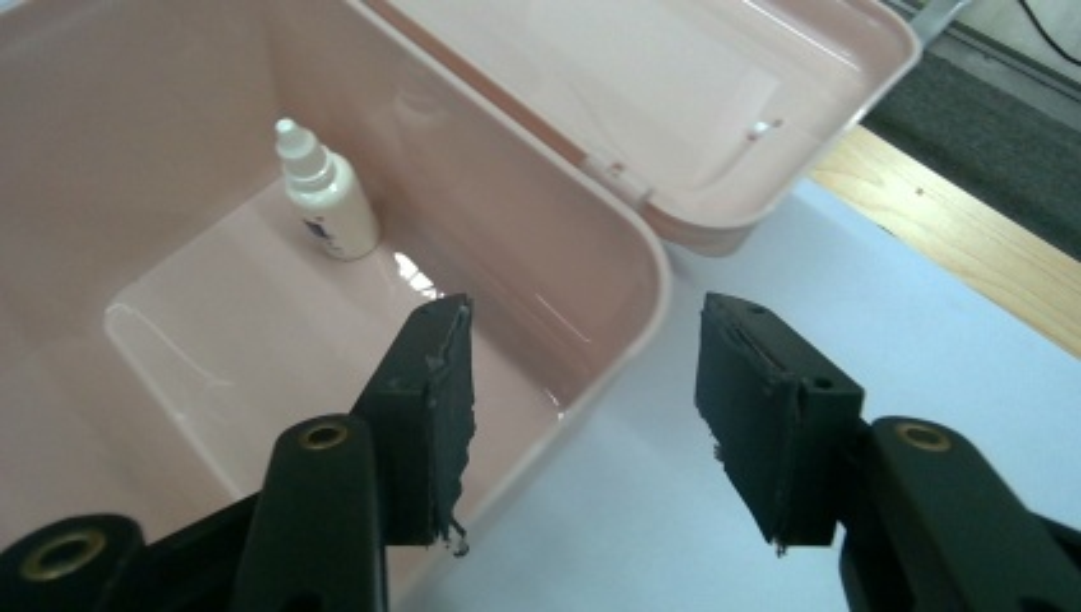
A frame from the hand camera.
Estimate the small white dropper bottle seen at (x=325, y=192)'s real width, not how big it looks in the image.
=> Approximately 2.9 centimetres.
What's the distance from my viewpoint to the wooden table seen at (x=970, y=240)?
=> Around 32.2 centimetres.
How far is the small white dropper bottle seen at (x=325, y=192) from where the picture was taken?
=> The depth is 23.2 centimetres.
